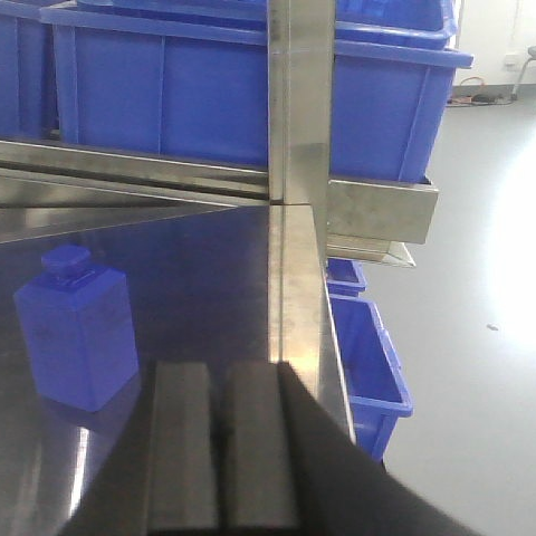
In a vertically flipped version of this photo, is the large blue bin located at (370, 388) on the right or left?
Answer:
Right.
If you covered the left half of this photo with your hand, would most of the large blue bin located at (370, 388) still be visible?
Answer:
Yes.
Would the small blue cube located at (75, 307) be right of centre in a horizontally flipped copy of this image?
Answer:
Yes.
